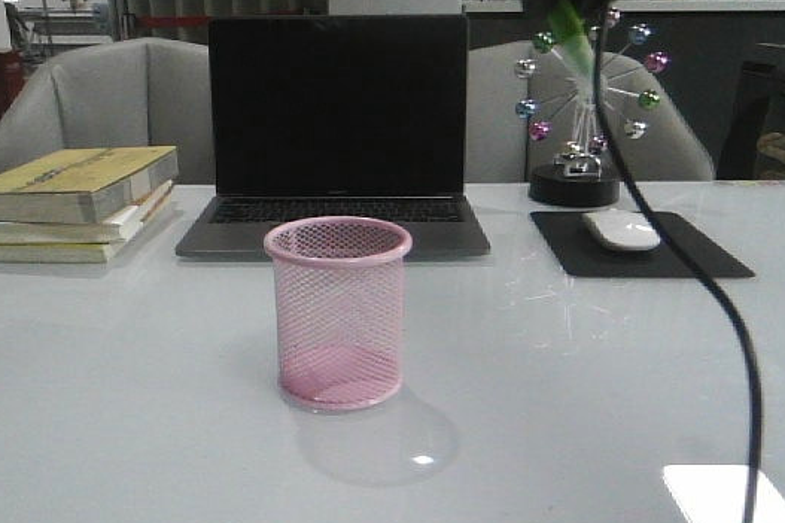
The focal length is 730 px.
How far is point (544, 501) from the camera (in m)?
0.369
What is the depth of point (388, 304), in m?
0.436
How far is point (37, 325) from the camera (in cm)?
56.7
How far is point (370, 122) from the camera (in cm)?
86.9
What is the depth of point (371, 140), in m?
0.873
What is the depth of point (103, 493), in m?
0.378
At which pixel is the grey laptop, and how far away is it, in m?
(347, 113), 0.865 m
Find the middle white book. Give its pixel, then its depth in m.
(112, 230), 0.697 m
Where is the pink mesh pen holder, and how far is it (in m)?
(340, 276), 0.415 m
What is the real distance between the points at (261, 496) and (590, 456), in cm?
18.1
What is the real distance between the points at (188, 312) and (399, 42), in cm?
45.0
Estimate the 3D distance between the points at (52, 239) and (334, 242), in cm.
34.9
